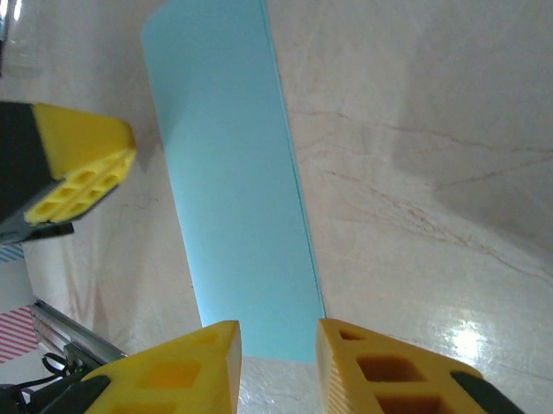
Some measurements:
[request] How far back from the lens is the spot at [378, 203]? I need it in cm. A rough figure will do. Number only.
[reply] 14
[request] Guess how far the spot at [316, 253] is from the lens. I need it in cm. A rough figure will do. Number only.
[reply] 16
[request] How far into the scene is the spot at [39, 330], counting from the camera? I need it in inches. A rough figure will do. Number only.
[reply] 24
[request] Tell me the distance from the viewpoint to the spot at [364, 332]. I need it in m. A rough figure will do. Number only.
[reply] 0.08
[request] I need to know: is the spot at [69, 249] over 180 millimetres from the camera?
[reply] yes
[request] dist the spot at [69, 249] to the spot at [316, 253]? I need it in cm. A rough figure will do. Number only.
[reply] 36
